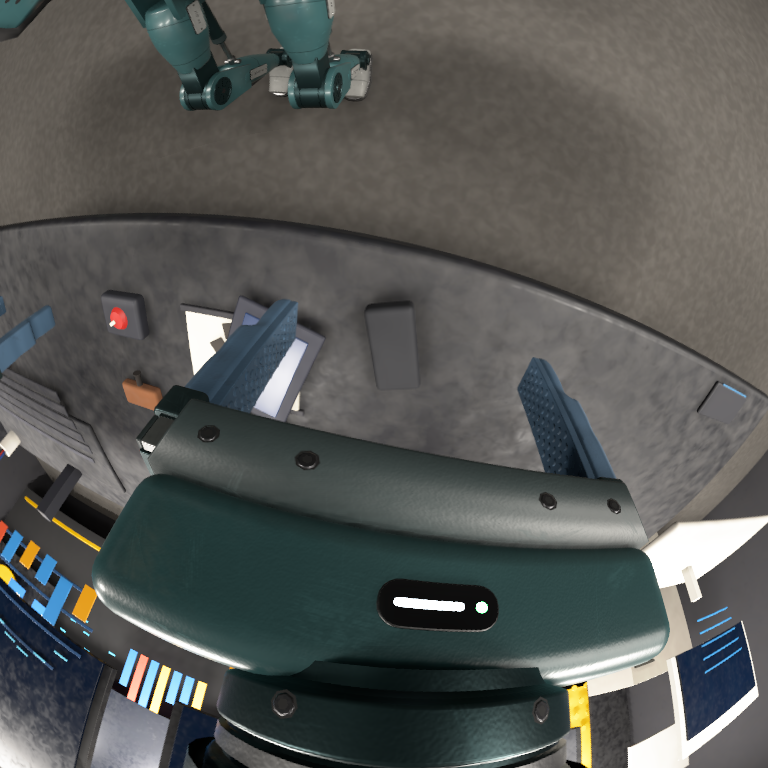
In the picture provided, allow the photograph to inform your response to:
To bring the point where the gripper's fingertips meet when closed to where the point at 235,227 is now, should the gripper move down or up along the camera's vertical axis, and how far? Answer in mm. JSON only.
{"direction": "up", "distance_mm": 209}

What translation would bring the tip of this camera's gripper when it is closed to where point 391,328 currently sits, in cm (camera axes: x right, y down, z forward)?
(-0.4, -5.9, 30.6)

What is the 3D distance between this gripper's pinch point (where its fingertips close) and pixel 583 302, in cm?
42.2

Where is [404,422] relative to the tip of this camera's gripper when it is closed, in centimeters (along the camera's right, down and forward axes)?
(2.3, 8.7, 44.6)

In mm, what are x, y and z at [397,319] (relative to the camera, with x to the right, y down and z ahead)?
(18, -88, 449)

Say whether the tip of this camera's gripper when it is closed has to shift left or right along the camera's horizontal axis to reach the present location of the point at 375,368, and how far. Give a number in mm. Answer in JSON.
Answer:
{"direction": "left", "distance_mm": 27}

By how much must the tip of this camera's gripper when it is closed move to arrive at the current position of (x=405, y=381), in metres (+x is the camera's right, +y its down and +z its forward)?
(0.018, 0.013, 0.357)

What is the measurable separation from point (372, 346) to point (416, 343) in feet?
0.207

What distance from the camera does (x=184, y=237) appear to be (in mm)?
421

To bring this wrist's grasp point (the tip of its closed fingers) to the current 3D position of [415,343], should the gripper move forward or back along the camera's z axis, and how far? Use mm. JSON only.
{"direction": "forward", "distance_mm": 319}

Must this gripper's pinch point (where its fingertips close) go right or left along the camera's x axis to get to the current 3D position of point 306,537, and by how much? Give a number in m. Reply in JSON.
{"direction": "left", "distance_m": 0.026}

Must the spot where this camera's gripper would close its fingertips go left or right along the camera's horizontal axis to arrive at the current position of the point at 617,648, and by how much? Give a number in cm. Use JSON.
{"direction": "right", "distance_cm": 2.7}

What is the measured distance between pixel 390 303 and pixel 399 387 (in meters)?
0.133

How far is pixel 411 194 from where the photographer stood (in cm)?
102.2

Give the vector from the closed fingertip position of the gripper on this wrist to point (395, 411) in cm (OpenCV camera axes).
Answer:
(0.6, 6.6, 43.3)

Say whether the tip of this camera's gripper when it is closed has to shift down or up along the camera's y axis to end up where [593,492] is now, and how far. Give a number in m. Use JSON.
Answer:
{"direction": "down", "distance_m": 0.043}

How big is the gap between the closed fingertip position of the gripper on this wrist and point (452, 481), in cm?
9.6

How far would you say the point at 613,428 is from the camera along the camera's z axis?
22.19 inches

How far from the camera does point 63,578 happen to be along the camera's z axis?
1.924ft
